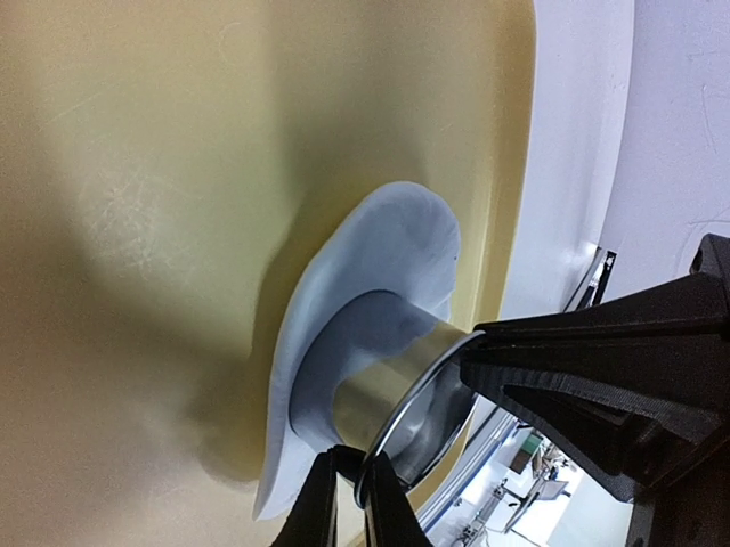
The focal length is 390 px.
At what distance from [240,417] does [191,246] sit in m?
0.05

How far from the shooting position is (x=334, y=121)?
0.08 metres

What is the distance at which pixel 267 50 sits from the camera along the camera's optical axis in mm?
62

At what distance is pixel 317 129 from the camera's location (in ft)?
0.25

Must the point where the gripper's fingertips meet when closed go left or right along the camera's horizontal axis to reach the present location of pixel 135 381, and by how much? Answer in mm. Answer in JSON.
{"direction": "left", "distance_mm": 44}

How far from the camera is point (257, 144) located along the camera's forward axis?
69 millimetres

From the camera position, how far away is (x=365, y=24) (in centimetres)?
7.5

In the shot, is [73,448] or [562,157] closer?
[73,448]

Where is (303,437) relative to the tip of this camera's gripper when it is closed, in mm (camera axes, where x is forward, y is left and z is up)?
(9, 15, 4)

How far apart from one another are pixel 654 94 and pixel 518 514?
2713mm

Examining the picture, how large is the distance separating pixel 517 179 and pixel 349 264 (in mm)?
95

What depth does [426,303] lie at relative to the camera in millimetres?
129

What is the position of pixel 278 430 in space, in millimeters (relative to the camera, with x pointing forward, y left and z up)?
(96, 20, -43)

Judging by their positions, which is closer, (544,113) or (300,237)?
(300,237)

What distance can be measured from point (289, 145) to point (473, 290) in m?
0.12

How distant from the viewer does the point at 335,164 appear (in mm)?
85

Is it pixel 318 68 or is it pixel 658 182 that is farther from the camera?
pixel 658 182

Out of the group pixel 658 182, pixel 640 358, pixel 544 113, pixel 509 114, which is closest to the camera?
pixel 640 358

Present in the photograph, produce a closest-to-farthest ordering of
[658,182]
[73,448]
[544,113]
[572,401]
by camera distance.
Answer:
[73,448], [572,401], [544,113], [658,182]

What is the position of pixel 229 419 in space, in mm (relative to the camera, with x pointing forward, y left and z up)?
(88, 31, -38)

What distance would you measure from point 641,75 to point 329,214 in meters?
0.57

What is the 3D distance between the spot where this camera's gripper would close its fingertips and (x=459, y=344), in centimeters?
4.1

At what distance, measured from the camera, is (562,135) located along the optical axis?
21.0 centimetres

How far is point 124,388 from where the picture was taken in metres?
0.06

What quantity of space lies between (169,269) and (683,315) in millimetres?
124

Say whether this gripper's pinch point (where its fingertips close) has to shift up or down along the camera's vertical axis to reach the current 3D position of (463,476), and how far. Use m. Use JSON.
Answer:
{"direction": "down", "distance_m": 0.148}

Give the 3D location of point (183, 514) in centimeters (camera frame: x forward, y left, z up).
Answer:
(8.7, 4.9, -7.0)
